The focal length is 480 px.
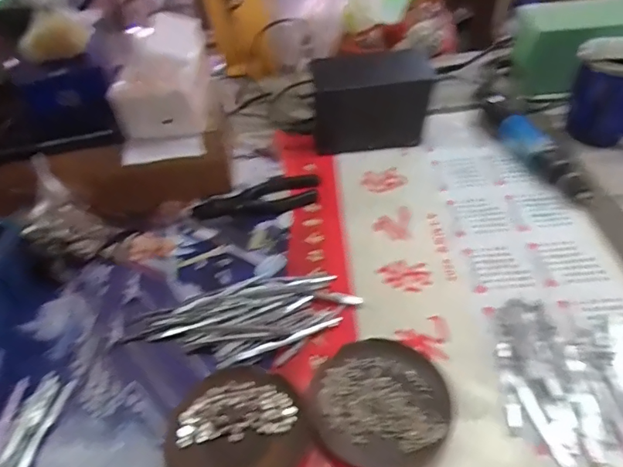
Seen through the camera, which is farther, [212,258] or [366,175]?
[366,175]

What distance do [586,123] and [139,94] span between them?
570 millimetres

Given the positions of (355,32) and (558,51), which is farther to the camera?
(355,32)

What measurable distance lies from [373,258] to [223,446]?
250 millimetres

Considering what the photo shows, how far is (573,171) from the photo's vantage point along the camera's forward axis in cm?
57.9

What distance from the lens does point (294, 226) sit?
1.959ft

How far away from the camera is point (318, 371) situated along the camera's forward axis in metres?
0.431

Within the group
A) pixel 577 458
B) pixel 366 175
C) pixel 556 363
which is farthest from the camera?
pixel 366 175

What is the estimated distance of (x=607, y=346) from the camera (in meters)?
0.426

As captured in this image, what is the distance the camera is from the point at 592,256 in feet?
1.680

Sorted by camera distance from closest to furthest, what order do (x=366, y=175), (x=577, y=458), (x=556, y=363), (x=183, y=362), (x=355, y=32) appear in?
(x=577, y=458) < (x=556, y=363) < (x=183, y=362) < (x=366, y=175) < (x=355, y=32)

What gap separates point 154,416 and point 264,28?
26.20 inches

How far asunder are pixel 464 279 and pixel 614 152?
12.56 inches

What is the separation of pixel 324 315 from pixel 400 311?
7.5 centimetres

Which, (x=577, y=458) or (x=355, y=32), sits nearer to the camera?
(x=577, y=458)

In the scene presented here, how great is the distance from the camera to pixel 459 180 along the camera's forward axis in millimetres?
616

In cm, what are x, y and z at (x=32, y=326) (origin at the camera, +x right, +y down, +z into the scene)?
(-29.7, 9.9, 51.4)

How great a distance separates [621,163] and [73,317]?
0.683 metres

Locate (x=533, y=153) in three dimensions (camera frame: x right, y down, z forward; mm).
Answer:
(279, -101, 608)

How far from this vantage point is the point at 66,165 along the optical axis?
1.776ft

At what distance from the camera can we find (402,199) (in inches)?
23.69

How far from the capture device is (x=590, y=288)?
483 mm

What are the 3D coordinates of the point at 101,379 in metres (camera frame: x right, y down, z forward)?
(-0.200, 0.139, 0.462)
